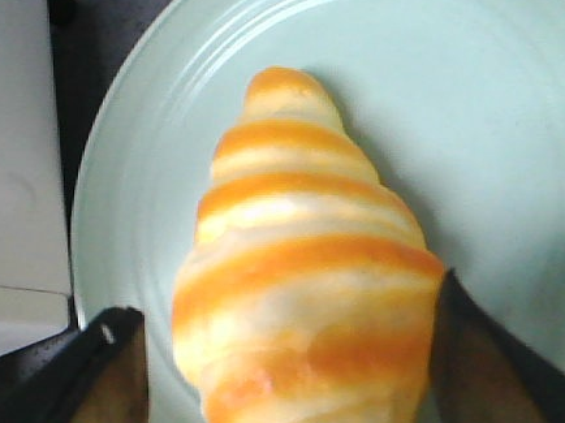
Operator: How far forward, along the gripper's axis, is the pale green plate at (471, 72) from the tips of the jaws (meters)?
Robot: 0.111 meters
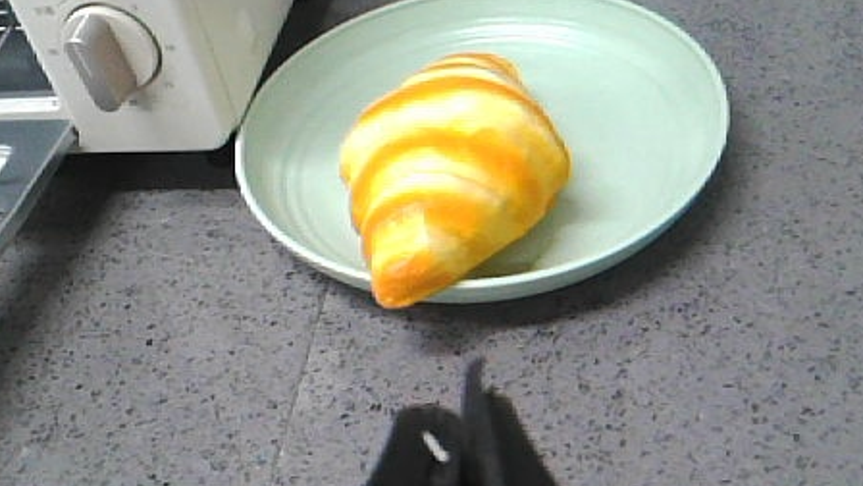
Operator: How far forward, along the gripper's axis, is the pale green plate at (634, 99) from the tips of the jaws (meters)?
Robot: 0.300 meters
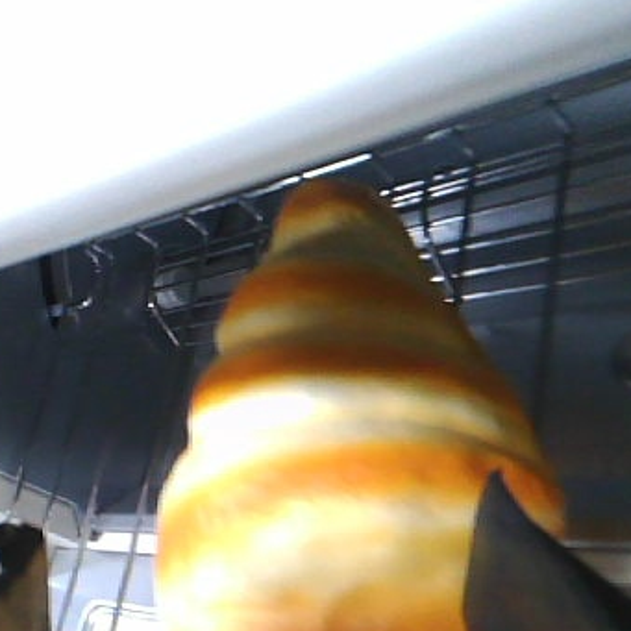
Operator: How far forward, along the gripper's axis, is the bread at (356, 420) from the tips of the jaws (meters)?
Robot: 0.038 meters
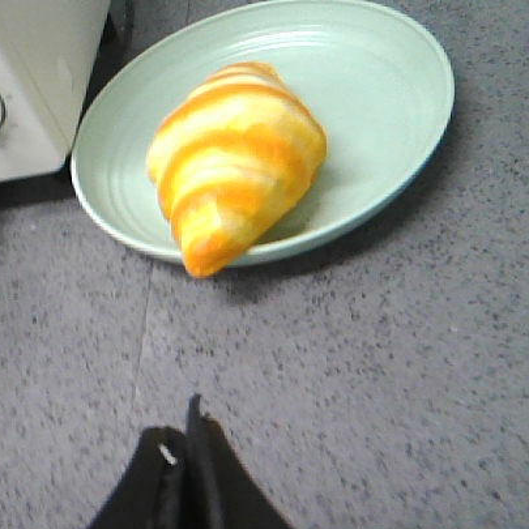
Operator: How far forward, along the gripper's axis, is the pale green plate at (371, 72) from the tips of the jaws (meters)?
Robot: 0.274 meters
